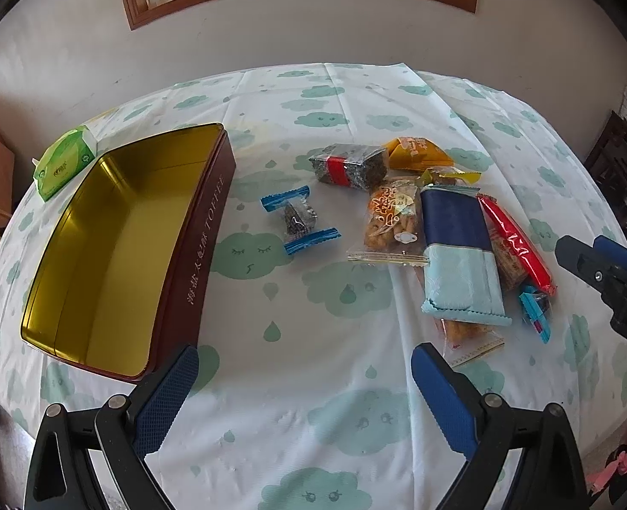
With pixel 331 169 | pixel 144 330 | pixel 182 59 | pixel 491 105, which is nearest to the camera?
pixel 144 330

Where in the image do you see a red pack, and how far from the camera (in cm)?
(515,243), 17.0 cm

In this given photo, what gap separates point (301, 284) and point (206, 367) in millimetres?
90

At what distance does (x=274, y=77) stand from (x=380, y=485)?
57.7 centimetres

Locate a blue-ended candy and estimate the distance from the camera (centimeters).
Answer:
(301, 223), 19.4 centimeters

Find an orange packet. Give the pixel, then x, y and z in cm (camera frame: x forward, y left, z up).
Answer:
(415,150), at (22.4, -9.7, 10.0)

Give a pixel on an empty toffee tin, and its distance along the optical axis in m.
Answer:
[119,245], 0.213 m

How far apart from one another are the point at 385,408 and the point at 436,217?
13.7cm

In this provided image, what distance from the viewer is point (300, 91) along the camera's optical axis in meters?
0.369

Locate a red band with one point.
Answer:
(337, 170)

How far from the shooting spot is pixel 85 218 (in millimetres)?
206

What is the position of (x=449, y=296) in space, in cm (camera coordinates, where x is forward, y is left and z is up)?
(14.2, -8.2, -2.4)

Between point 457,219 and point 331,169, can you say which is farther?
point 331,169

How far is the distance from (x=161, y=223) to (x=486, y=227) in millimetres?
298

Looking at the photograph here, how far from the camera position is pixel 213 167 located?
0.197 metres

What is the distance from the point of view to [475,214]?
178 mm

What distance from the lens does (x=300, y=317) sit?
0.174 m

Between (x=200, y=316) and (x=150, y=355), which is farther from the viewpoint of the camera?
(x=200, y=316)

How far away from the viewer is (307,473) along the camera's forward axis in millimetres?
118

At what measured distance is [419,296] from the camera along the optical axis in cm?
18.0

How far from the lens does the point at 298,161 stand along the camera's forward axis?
26.3cm

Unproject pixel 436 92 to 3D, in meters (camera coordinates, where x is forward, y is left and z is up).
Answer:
(0.387, -0.232, 0.309)

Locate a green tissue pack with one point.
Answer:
(65, 162)
